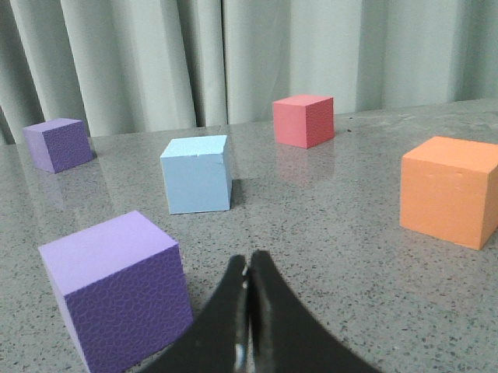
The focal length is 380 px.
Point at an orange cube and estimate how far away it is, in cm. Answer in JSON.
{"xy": [449, 190], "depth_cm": 27.8}
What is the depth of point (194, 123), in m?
0.708
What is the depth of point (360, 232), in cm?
31.8
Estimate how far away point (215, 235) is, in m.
0.338
